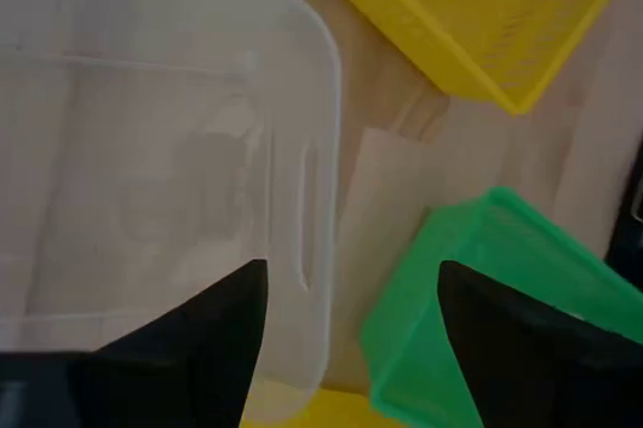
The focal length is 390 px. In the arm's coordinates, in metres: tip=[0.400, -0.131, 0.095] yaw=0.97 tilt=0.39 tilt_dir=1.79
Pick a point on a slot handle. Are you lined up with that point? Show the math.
Slot handle: at (306, 223)
Where the gripper would land: (292, 238)
Gap right in the picture ≈ 0.008 m
Gap up in the picture ≈ 0.008 m
Picture right, in the arm's axes = (cos(yaw), sin(yaw)) = (cos(0.97), sin(0.97)) = (0.565, 0.825)
Picture up, in the arm's axes = (-sin(yaw), cos(yaw)) = (-0.825, 0.565)
Move = gap right × picture right + gap up × picture up = 0.008 × (0.565, 0.825) + 0.008 × (-0.825, 0.565) = (-0.002, 0.011) m
Goal = tip + move = (0.400, -0.131) + (-0.002, 0.011) = (0.398, -0.120) m
Distance to move = √((-0.002)² + 0.011²) = 0.011 m
Lined up (within 0.02 m)? 0.011 < 0.02, so yes
